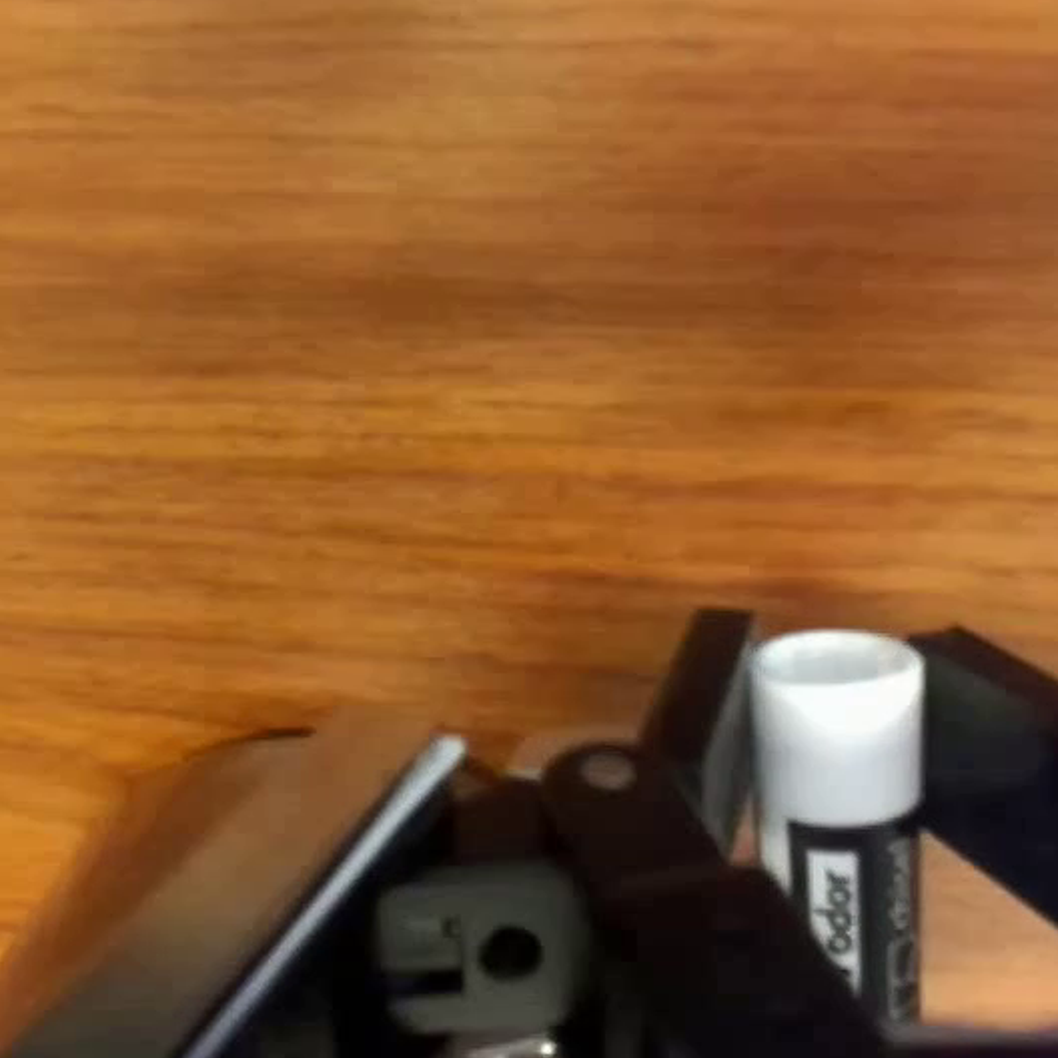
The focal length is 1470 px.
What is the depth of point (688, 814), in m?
0.116
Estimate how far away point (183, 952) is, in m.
0.099
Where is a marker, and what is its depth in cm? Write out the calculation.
Pixel: (834, 676)
Opposite edges: (760, 826), (914, 826)
Apparent size = 914 - 760 = 154 px
Physical size ~ 1.6 cm
Distance from the camera = focal length * physical size / apparent size = 1470 * 1.6 / 154 = 15.3 cm
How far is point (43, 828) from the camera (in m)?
0.227
